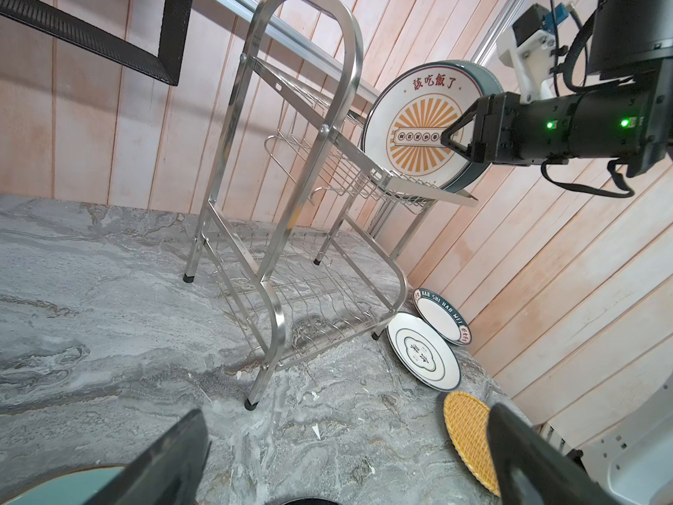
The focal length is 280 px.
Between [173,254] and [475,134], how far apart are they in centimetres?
50.4

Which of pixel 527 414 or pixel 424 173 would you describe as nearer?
pixel 424 173

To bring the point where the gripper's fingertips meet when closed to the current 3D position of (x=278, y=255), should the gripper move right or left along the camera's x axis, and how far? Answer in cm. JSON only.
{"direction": "left", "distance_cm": 6.8}

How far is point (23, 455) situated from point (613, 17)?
0.597 m

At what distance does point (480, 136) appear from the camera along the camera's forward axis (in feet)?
1.056

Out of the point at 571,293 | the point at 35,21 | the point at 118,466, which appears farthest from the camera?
the point at 571,293

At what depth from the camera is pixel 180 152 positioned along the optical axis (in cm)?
57.0

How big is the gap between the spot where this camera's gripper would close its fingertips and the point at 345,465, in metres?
0.355

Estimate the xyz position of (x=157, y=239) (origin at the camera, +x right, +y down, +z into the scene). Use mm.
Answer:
(-321, -22, 520)

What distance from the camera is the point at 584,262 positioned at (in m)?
0.656

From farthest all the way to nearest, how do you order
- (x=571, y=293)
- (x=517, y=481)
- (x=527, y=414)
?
(x=527, y=414), (x=571, y=293), (x=517, y=481)

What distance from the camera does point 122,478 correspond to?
0.066m

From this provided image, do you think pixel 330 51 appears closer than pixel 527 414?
Yes

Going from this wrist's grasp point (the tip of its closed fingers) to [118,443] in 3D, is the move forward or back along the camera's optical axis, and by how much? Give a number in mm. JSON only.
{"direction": "forward", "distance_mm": 194}

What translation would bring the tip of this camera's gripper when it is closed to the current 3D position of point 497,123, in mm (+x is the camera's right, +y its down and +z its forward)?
(172, -183, 210)

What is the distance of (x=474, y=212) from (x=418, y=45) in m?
0.446

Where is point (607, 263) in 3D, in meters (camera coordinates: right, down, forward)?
(0.625, 0.024, 0.628)

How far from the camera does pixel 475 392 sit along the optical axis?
2.084 ft

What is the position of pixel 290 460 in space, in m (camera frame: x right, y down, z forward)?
(-0.056, 0.242, 0.348)

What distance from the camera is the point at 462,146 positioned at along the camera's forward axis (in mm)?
363

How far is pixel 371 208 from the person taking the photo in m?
1.016

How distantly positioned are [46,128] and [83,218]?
130mm

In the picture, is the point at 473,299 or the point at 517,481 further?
the point at 473,299

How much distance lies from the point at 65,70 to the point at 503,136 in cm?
59.6

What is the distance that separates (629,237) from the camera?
0.604m

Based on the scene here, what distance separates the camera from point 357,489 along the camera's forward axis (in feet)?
1.175

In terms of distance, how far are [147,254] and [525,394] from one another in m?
0.927
